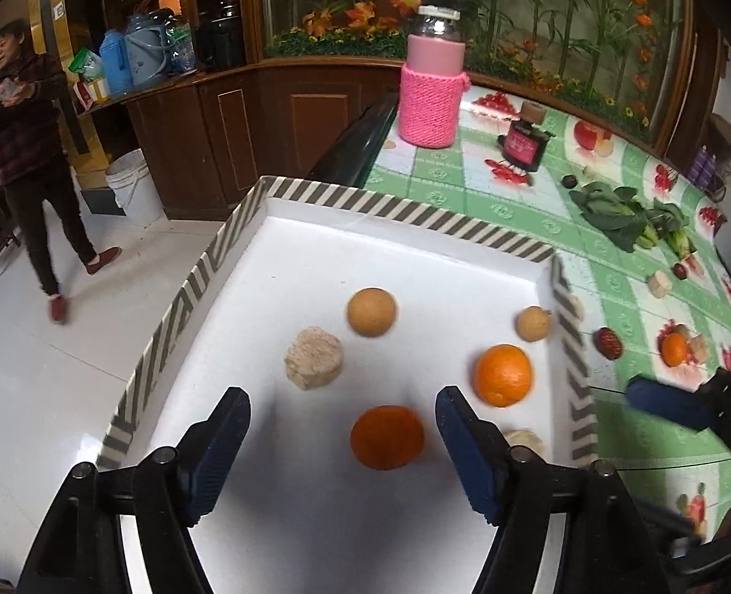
distance camera pixel (456, 270)
A) 217 mm
B) 397 mm

A

I want to know how far pixel (178, 104) is from pixel (172, 133).
A) 86 mm
B) 148 mm
C) 254 mm

B

Determine the distance from pixel (248, 543) to pixel (184, 142).
A) 850 mm
B) 508 mm
C) 303 mm
D) 1422 mm

D

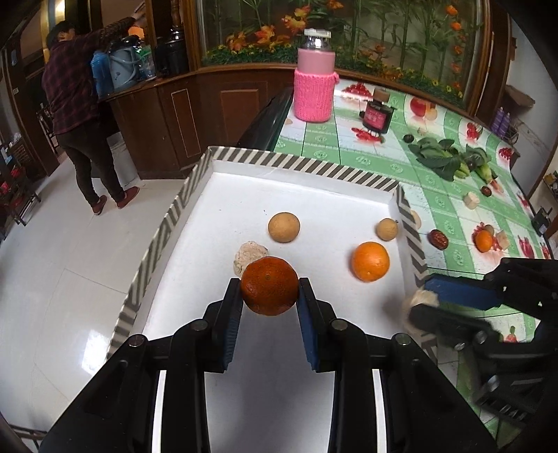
distance camera pixel (149, 238)
A) 2896 mm
B) 1798 mm
C) 694 mm
D) 1117 mm

D

I want to know how far pixel (272, 313) is from pixel (268, 152).
A) 41 mm
B) 66 mm
C) 169 mm
D) 106 mm

C

Determine the distance from pixel (148, 206) to pixel (327, 258).
A) 868 mm
B) 1394 mm
C) 3596 mm
D) 2239 mm

B

